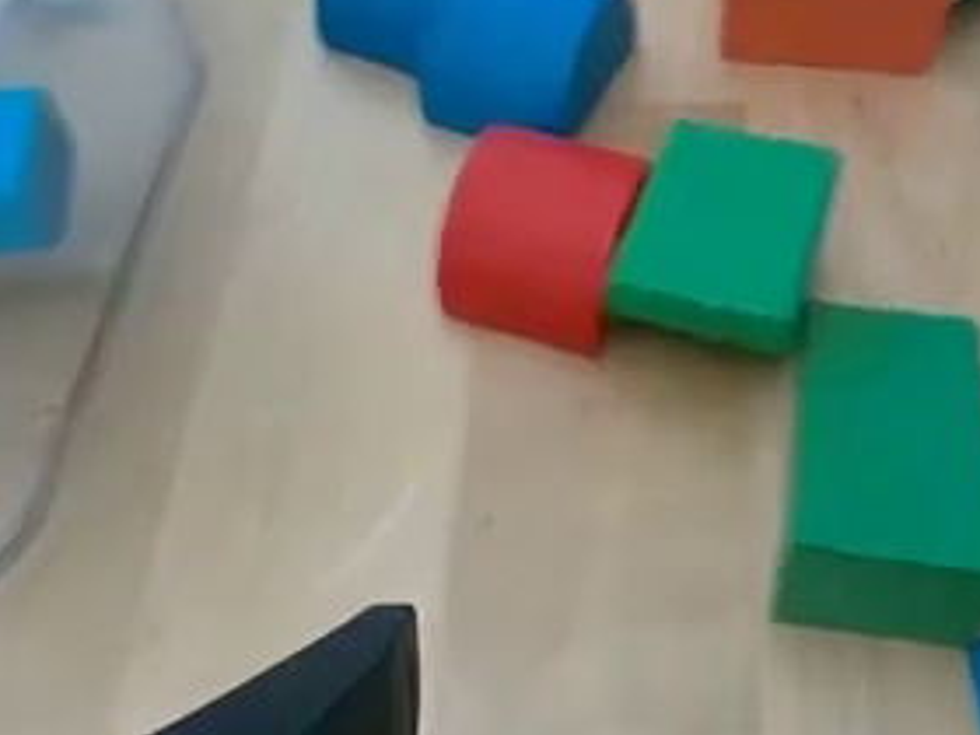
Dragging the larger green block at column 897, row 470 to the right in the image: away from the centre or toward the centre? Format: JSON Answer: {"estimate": "away from the centre"}
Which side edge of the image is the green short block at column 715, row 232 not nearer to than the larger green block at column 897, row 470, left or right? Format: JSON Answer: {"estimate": "right"}
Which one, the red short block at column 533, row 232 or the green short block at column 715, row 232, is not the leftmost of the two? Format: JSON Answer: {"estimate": "the green short block"}
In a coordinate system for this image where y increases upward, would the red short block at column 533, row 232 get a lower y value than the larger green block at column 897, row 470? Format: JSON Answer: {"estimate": "no"}
